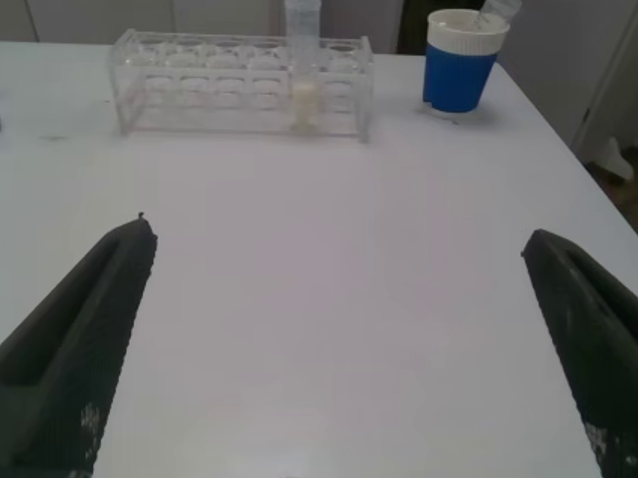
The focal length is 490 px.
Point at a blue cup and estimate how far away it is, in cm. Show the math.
Position in the image: (464, 41)
Edges: (427, 58), (493, 64)
Size in the image = sqrt((493 - 427)**2 + (64 - 58)**2) = 66 px
Physical size ~ 6.3 cm
Distance = focal length * physical size / size in the image = 490 * 6.3 / 66 = 46.8 cm
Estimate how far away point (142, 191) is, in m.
0.40
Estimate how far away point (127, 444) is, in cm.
23.4
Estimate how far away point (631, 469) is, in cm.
8.2
